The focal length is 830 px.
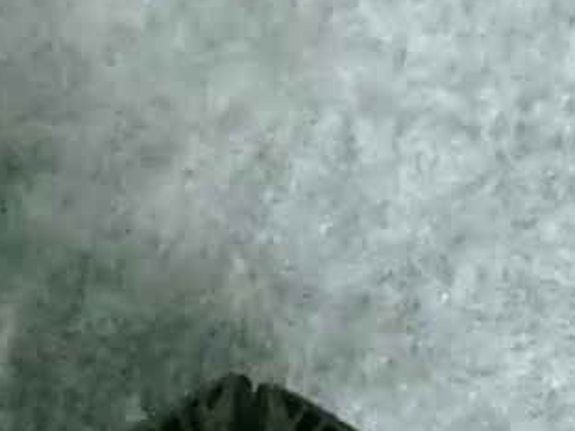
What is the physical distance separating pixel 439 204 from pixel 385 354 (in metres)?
0.026

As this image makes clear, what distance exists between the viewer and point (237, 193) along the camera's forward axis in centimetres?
14.0

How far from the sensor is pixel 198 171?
5.55 inches

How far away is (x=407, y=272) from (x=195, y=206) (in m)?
0.037

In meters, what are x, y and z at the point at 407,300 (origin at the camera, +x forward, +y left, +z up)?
(0.134, -0.020, -0.014)

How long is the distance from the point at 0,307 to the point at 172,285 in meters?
0.029

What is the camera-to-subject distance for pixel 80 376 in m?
0.137

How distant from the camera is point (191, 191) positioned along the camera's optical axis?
0.140 metres

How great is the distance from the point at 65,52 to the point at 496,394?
0.304 ft

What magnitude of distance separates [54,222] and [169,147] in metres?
0.023

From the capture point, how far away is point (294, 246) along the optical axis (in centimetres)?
13.7

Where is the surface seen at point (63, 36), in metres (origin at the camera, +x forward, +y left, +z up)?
(0.147, 0.039, 0.031)

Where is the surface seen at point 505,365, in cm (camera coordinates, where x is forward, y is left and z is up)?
(13.1, -3.5, -2.4)

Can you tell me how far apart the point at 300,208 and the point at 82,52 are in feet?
0.154

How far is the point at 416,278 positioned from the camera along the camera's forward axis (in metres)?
0.135

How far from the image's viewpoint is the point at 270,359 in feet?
0.442

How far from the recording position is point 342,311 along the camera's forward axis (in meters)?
0.135

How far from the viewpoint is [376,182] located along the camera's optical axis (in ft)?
0.453
